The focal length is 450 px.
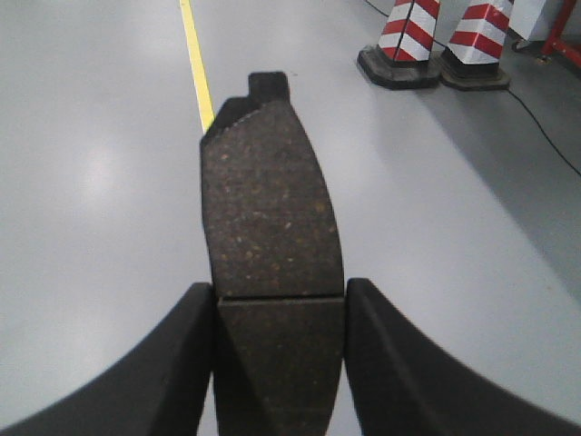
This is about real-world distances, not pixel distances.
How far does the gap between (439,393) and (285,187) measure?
55 mm

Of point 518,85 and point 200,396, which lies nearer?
point 200,396

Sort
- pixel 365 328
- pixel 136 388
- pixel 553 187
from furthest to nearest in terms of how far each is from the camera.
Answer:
pixel 553 187, pixel 365 328, pixel 136 388

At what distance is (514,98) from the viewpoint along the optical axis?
7.956 feet

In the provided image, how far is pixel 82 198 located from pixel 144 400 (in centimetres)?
155.6

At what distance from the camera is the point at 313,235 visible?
0.108 m

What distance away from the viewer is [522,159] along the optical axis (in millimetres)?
2059

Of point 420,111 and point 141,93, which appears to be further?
point 420,111

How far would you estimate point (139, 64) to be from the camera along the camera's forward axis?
146.6cm

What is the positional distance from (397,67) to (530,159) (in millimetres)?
813

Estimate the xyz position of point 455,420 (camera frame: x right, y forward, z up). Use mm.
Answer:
(24, 61, -30)

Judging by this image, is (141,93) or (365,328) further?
(141,93)

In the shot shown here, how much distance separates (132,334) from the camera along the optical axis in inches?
49.82

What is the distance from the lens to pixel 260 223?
0.107m

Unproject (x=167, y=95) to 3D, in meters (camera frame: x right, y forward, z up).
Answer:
(-0.370, 1.485, 0.339)

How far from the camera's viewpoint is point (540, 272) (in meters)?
1.573

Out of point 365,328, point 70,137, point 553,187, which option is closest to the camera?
point 365,328

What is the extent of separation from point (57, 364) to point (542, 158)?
2.080 m

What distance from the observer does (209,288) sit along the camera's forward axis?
0.363 ft

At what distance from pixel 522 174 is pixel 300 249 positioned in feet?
7.008

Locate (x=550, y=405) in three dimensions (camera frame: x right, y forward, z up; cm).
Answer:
(79.4, 132.1, -60.8)

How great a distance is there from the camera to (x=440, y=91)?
7.683 ft

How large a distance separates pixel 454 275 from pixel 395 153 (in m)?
0.597
